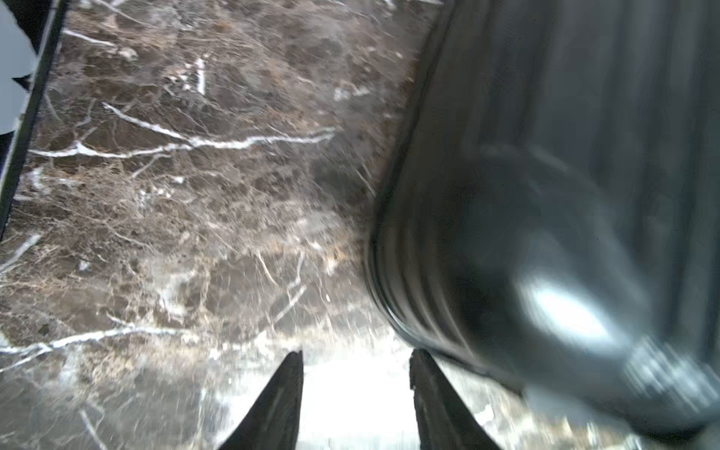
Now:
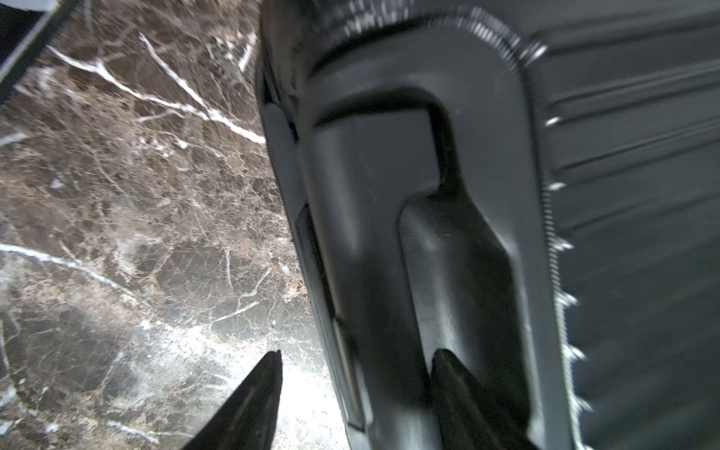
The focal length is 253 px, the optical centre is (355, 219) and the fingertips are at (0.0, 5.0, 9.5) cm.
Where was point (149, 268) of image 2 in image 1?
[195, 302]
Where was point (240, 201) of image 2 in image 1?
[250, 206]
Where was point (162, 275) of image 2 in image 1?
[210, 302]
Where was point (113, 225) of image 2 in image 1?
[148, 278]
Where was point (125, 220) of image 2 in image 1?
[156, 268]
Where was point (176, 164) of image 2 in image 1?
[180, 199]
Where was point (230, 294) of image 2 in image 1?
[277, 291]
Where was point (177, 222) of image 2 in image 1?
[204, 249]
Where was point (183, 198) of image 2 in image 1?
[200, 226]
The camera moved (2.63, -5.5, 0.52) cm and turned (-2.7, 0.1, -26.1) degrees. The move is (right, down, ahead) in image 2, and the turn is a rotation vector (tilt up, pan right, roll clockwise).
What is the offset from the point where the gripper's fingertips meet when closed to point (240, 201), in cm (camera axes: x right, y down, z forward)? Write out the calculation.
Same point in image 1: (250, 206)
Lens distortion: small
Corrected for the turn = (250, 206) rotated by (2.7, -0.1, 26.1) degrees = (268, 149)
Parallax in y = 149 - 201 = -52 px
Pixels from centre = 149 - 219 = -70 px
Depth = (focal length × move down - pixels from centre × move ahead) / parallax = (253 × (-5.5) - (-70) × 0.52) / (-52) = (-1391.5 - (-36.4)) / (-52) = -1355.1 / (-52) = 26.1 cm
Right of the camera ≈ -11.8 cm
Down from the camera ≈ -1.7 cm
From the fingertips = (right, down, depth) - fingertips = (-11.8, -1.7, 26.1) - (0.0, 5.0, 9.5) = (-11.8, -6.7, 16.6) cm
Would closing now pinch that exact spot? no
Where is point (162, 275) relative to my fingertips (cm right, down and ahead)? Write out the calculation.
Same point in image 1: (210, 302)
Lens distortion: small
Corrected for the turn = (210, 302) rotated by (2.7, -0.1, 26.1) degrees = (192, 218)
Parallax in y = 218 - 275 = -57 px
Pixels from centre = 218 - 219 = -1 px
Depth = (focal length × move down - pixels from centre × move ahead) / parallax = (253 × (-5.5) - (-1) × 0.52) / (-57) = (-1391.5 - (-0.52)) / (-57) = -1390.98 / (-57) = 24.4 cm
Right of the camera ≈ -18.7 cm
Down from the camera ≈ 5.1 cm
From the fingertips = (right, down, depth) - fingertips = (-18.7, 5.1, 24.4) - (0.0, 5.0, 9.5) = (-18.7, 0.1, 14.9) cm
Would closing now pinch that exact spot? no
